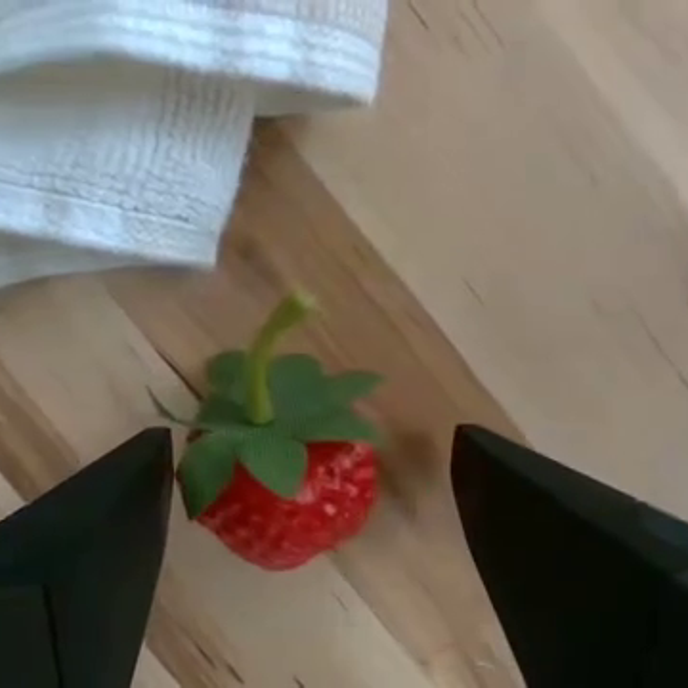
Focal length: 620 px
Operator: Left or right: which way does the strawberry seen at (281, 486) travel to reach the white checked cloth seen at (2, 132) in this shot?
Robot: left
Operator: vertically in the picture, does the strawberry seen at (281, 486) go down or up to reach the white checked cloth seen at (2, 132)?
Robot: up
